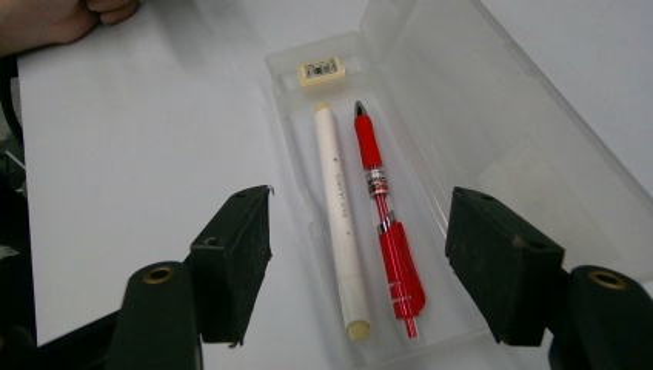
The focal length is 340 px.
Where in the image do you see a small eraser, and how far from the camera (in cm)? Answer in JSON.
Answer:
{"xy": [322, 70], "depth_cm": 23.9}

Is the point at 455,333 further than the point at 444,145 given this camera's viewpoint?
No

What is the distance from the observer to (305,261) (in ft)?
0.613

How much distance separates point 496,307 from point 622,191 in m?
0.066

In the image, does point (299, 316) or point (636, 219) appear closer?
point (636, 219)

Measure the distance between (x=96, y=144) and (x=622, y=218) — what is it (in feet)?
1.001

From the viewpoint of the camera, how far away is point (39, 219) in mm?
222

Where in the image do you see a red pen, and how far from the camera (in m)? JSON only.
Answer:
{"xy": [381, 208], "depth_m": 0.188}

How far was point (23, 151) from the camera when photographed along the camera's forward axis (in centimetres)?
26.2

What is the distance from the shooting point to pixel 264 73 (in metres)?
0.265

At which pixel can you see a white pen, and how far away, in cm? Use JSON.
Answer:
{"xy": [339, 202], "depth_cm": 19.3}

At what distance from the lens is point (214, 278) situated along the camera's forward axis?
6.9cm

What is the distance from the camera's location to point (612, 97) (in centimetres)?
21.5

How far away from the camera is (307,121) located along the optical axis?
236mm

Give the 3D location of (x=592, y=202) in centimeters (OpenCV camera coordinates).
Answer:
(9.0, 0.6, 11.2)

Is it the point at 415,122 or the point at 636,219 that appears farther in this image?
the point at 415,122

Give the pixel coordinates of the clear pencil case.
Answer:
[453, 139]

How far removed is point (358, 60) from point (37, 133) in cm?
25.9

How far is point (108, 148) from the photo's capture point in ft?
0.805

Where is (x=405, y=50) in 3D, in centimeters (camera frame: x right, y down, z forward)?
(4.8, -8.1, 20.0)

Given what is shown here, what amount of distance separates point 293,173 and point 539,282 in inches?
6.45
